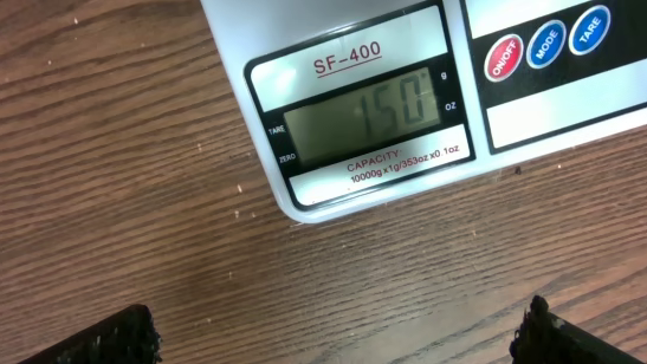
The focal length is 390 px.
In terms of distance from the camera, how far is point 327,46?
0.127 metres

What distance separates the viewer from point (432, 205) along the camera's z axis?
0.155m

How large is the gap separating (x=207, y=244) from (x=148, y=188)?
33 millimetres

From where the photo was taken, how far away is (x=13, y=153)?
0.163 m

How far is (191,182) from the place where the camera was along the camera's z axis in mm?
161

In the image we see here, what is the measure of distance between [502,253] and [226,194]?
118 mm

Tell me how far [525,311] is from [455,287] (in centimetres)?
3.3

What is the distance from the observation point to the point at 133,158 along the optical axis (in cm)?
16.1

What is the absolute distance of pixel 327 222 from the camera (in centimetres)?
16.0

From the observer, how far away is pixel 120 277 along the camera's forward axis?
0.559 feet

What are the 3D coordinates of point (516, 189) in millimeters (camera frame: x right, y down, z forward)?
(79, 3, 152)

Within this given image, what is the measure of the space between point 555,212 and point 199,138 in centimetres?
14.8

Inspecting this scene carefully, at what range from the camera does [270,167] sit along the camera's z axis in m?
0.140

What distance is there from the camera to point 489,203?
15.4 centimetres

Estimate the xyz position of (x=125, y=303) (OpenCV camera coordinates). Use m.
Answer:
(-0.087, 0.054, 0.172)

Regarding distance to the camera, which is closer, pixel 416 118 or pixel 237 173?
pixel 416 118

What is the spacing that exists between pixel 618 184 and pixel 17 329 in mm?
268

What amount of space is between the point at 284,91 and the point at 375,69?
0.032 m

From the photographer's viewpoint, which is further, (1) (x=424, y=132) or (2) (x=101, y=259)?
(2) (x=101, y=259)

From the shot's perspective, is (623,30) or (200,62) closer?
(623,30)

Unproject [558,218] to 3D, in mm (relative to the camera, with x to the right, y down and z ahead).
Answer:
(97, 15, 153)
